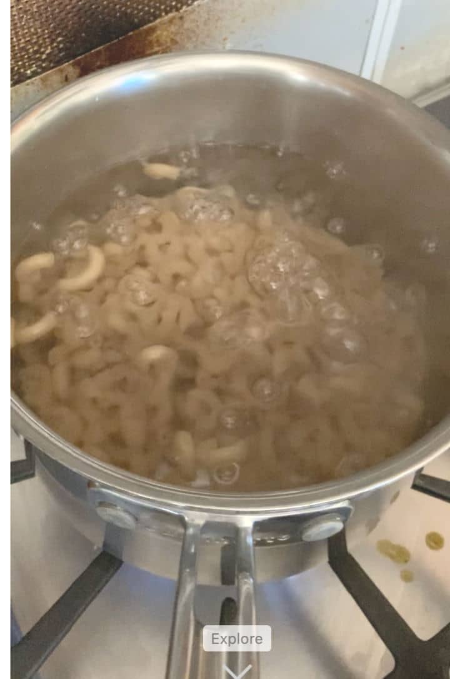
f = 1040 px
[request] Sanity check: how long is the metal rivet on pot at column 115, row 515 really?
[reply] approx. 0.017 m
